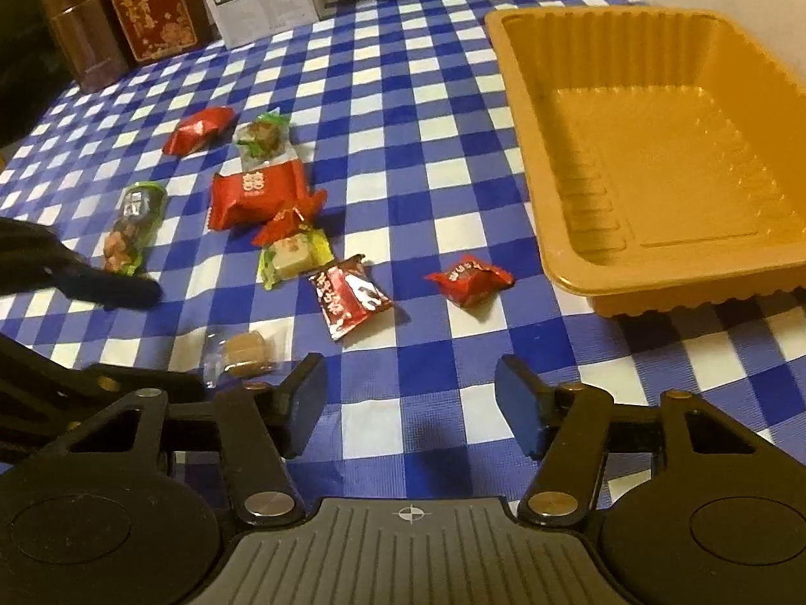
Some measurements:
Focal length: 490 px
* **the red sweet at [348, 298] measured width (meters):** 0.029
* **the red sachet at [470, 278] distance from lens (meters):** 0.233
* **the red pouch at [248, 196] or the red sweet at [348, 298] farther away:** red pouch
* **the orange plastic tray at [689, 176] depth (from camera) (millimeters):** 277
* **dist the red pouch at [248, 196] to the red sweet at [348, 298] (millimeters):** 111
